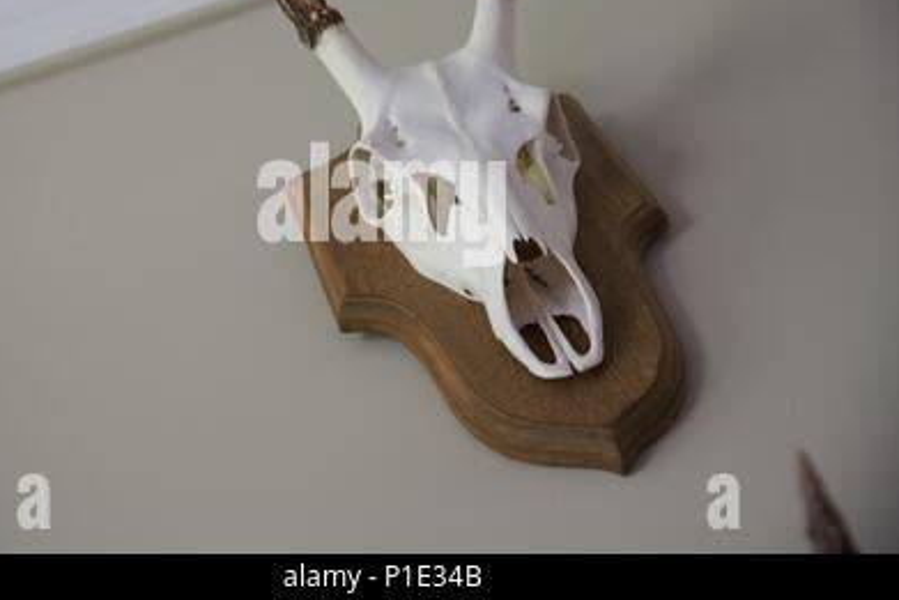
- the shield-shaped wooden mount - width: 153 millimeters.
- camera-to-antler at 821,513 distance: 724 millimeters.
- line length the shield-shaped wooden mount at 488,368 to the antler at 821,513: 249 millimeters.
